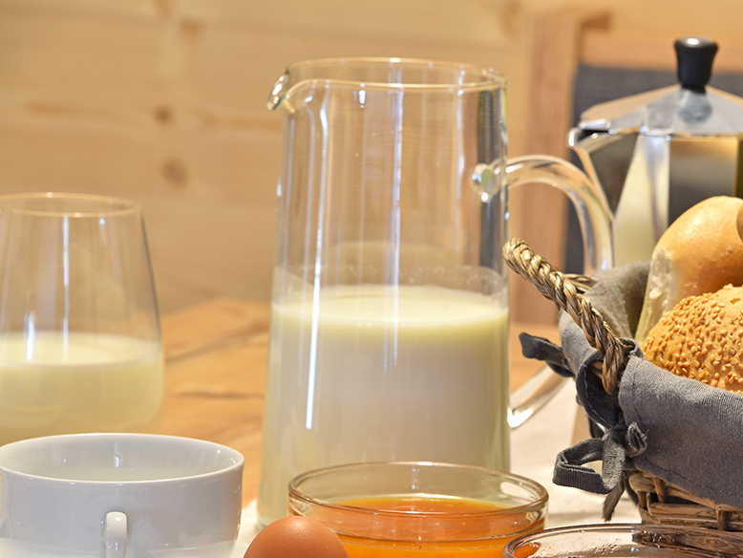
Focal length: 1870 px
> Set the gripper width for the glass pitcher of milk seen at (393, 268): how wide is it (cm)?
Best guess: 15.6 cm.
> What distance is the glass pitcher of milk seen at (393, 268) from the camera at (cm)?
Looks like 89.5 cm.
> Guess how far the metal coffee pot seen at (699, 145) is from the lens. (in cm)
It's 106.1 cm away.
